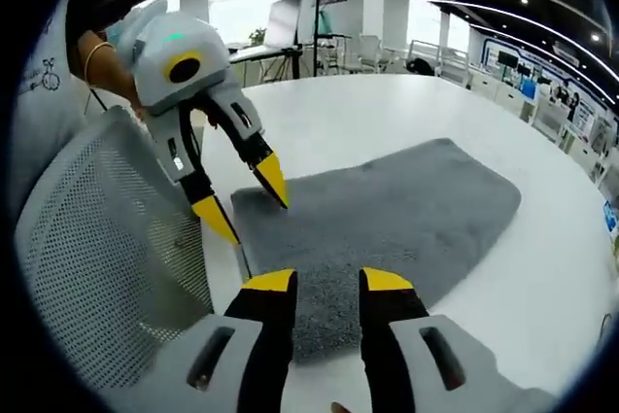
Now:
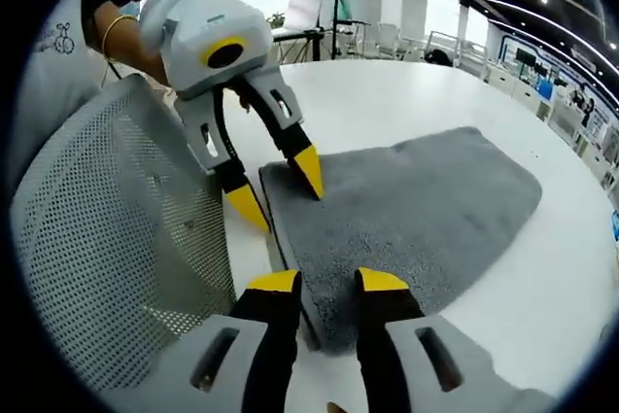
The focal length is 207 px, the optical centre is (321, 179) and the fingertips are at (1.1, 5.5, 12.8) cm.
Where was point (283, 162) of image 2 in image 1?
[254, 185]
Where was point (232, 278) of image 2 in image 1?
[210, 295]
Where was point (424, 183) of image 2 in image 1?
[396, 197]
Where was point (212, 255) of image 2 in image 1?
[193, 272]
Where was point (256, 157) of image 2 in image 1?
[228, 183]
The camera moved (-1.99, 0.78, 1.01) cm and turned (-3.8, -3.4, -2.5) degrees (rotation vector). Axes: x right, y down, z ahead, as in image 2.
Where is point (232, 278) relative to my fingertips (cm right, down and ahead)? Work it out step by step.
Same point in image 1: (210, 295)
Lens distortion: too large to triangulate
Depth by eye ≈ 14.2 cm
Right of the camera ≈ -7.2 cm
Down from the camera ≈ 8.0 cm
From the fingertips = (right, down, depth) - fingertips = (-7.2, 8.0, 14.2) - (1.1, 5.5, 12.8) = (-8.3, 2.5, 1.4) cm
Would the fingertips close on that exact spot? no
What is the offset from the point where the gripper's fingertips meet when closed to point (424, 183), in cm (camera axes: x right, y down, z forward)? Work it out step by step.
Same point in image 1: (396, 197)
Lens distortion: too large to triangulate
Depth by eye ≈ 21.4 cm
Right of the camera ≈ 11.6 cm
Down from the camera ≈ 0.4 cm
From the fingertips = (right, down, depth) - fingertips = (11.6, 0.4, 21.4) - (1.1, 5.5, 12.8) = (10.5, -5.1, 8.6) cm
Would the fingertips close on that exact spot? no
